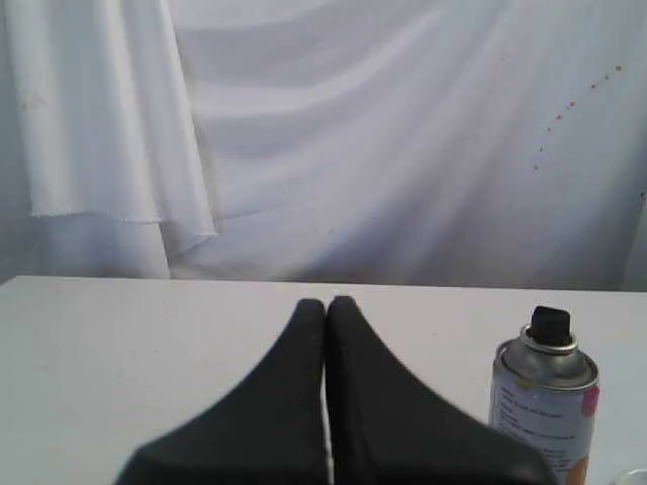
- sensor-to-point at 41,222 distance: 86.9cm.
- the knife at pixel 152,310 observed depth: Not in frame.
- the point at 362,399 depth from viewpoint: 7.5cm.
